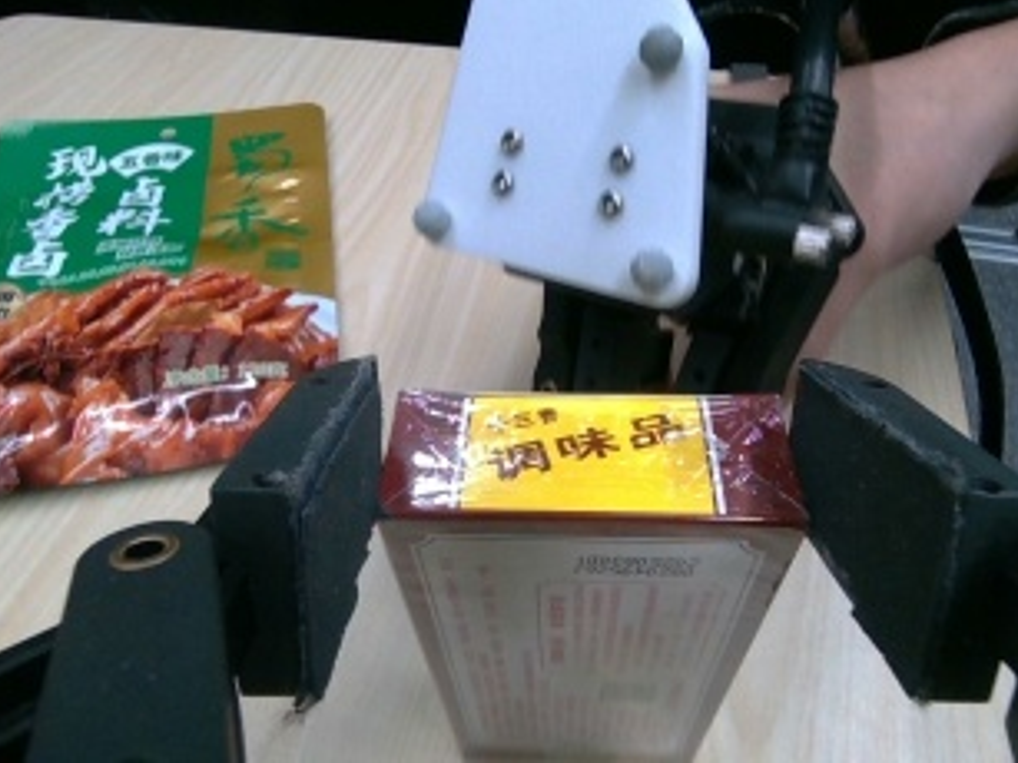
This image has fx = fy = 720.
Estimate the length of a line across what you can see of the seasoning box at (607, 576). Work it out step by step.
True size ≈ 5.2 cm
Opposite edges: (395, 574), (780, 578)
Size in pixels = √((780 - 395)² + (578 - 574)²) = 385 px
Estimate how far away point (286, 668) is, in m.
0.072
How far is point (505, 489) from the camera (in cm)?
9.1
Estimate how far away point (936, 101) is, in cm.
19.7
